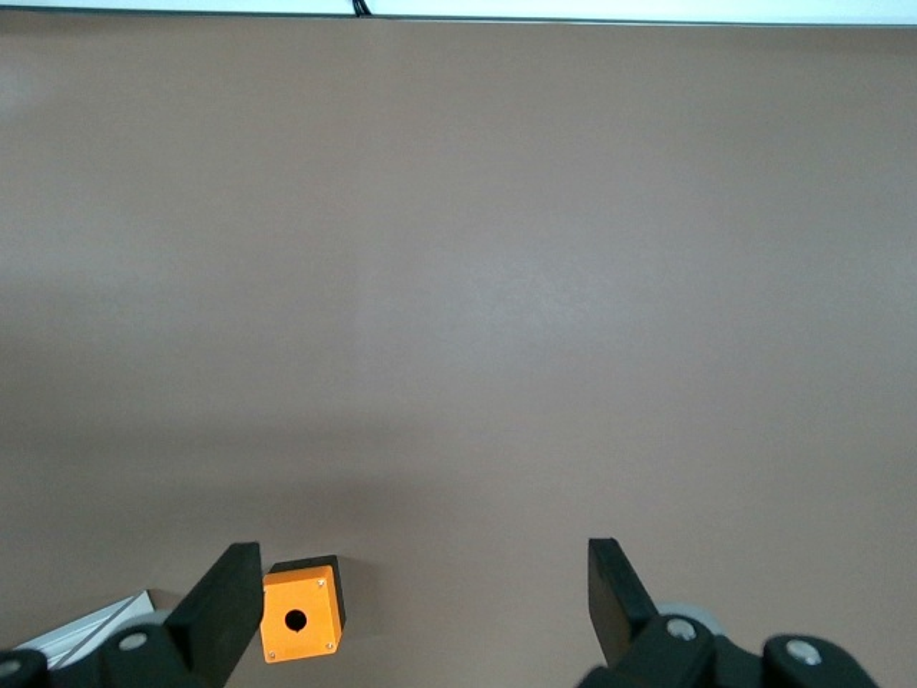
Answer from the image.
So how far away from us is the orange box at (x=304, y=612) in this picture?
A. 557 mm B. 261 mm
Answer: A
